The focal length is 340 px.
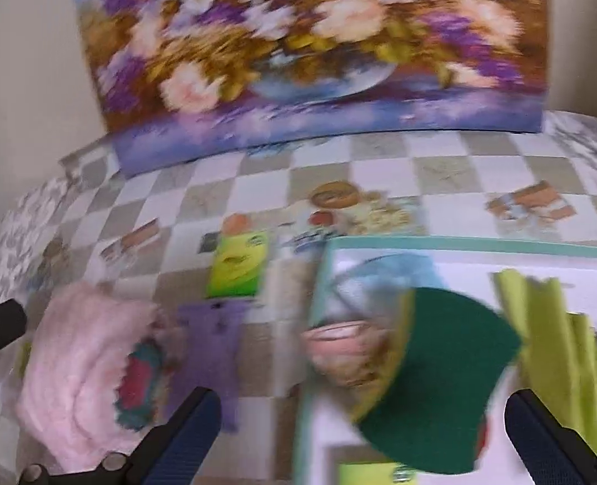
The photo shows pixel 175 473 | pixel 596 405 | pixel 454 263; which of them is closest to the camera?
pixel 175 473

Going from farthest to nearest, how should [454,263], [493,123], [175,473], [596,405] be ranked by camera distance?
[493,123] > [454,263] > [596,405] > [175,473]

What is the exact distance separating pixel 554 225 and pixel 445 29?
24.9 cm

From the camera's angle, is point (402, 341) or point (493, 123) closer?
point (402, 341)

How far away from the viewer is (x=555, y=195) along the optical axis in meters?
0.284

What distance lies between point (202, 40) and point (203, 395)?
399 millimetres

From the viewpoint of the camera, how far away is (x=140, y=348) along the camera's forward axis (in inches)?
9.49

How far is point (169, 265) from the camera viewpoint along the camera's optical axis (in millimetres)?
339

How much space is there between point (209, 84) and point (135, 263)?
227 mm

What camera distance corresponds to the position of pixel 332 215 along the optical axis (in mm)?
327

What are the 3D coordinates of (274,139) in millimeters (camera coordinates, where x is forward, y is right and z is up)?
(420, -33, 131)

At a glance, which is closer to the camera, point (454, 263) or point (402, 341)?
point (402, 341)

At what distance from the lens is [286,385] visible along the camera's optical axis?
0.774 feet

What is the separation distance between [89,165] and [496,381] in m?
0.646

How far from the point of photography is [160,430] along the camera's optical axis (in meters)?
0.079

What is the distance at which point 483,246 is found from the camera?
245 mm

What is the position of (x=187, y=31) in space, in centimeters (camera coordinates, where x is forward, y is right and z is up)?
(34.5, -14.6, 25.8)

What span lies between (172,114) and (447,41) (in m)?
0.346

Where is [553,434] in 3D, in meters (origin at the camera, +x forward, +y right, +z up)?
(0.059, 0.064, -0.048)

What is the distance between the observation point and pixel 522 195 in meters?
0.292

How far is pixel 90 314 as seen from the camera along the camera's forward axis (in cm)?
19.9

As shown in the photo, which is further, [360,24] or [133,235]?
[133,235]

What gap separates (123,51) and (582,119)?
658 mm
